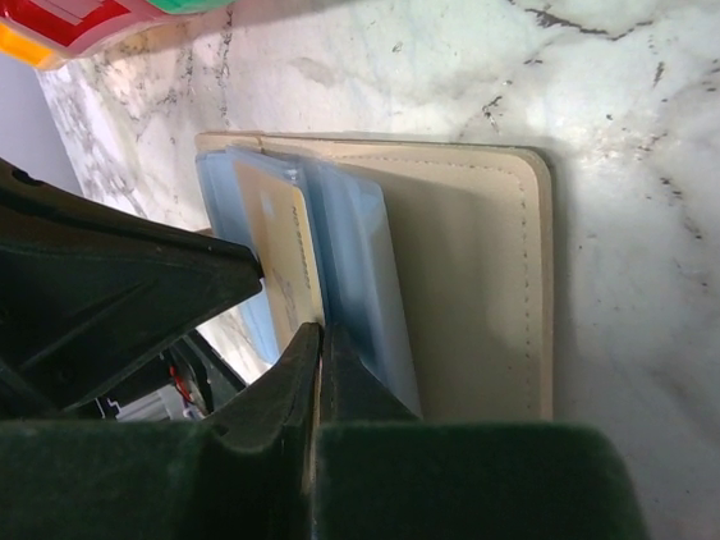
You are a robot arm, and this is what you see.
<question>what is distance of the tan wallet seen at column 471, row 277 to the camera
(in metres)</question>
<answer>Approx. 0.102 metres</answer>
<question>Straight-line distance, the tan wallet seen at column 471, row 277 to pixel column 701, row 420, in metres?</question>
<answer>Approx. 0.044 metres</answer>
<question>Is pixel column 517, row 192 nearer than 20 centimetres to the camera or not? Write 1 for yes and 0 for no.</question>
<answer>1</answer>
